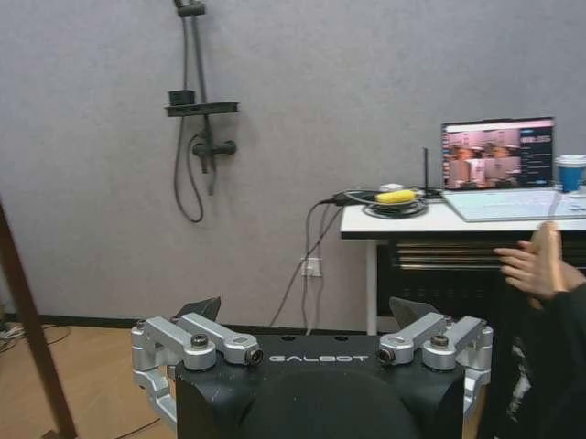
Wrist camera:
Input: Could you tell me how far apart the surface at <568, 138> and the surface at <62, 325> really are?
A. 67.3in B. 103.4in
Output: B.
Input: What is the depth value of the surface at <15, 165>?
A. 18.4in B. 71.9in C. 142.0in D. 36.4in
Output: B.
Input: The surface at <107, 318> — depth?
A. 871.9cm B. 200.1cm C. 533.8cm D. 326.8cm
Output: B.
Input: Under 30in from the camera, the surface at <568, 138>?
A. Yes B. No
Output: B.
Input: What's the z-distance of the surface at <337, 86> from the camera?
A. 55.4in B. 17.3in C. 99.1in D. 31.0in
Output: A.
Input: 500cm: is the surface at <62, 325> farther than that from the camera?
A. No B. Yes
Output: A.
